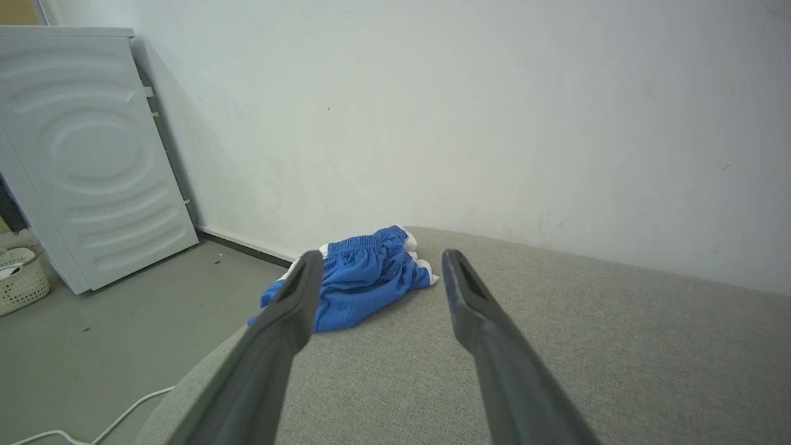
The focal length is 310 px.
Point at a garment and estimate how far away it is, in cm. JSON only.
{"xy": [364, 280], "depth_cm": 34.2}
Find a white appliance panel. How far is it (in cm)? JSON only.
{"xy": [86, 154], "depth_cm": 105.3}
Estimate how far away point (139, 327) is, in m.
1.034
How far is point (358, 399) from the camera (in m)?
0.264
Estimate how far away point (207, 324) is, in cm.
101.8
